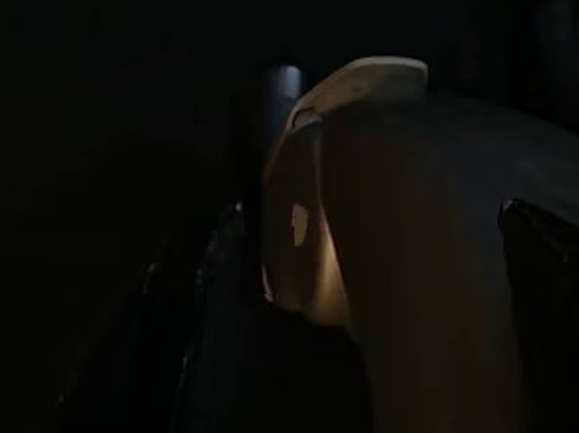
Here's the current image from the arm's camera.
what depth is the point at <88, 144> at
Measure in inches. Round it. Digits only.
24
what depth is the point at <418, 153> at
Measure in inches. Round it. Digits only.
8
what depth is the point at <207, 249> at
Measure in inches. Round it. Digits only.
4
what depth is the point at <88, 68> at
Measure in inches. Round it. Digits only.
23
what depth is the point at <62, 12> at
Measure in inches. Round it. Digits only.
23
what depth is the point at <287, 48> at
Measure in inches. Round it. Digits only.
24
